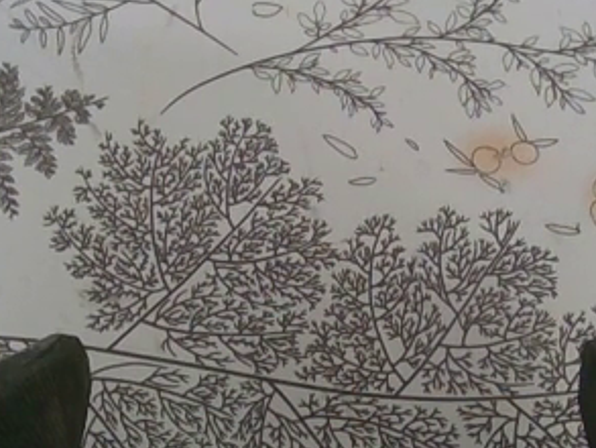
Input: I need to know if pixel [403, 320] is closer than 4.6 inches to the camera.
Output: no
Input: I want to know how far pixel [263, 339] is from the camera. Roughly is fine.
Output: 7 inches
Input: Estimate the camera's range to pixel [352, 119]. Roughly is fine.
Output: 7 inches
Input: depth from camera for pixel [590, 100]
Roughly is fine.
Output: 7 inches
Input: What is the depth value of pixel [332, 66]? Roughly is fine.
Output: 7 inches
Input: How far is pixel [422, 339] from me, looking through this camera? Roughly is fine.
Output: 7 inches
